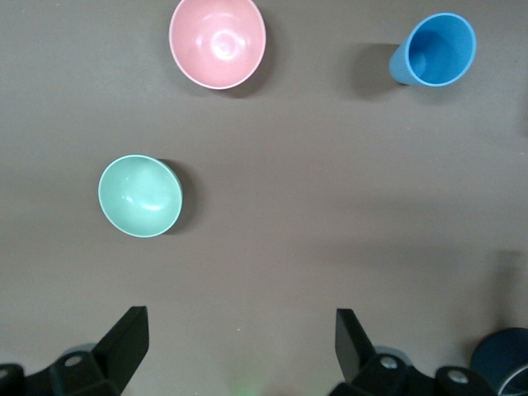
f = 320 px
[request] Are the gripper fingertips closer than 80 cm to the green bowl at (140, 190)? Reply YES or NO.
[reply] YES
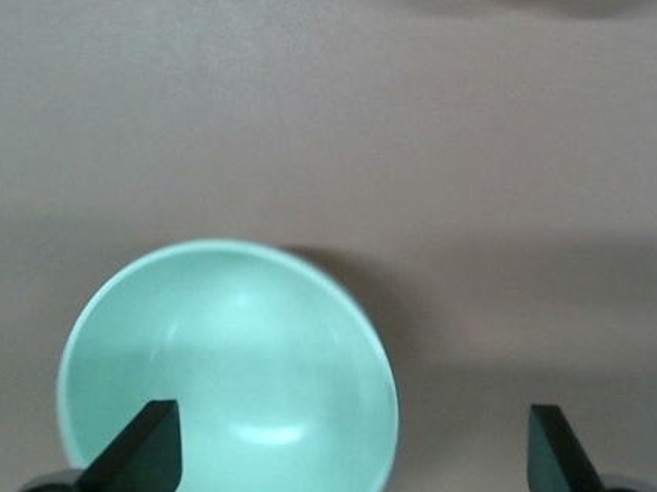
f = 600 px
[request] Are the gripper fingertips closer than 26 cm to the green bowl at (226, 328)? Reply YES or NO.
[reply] YES
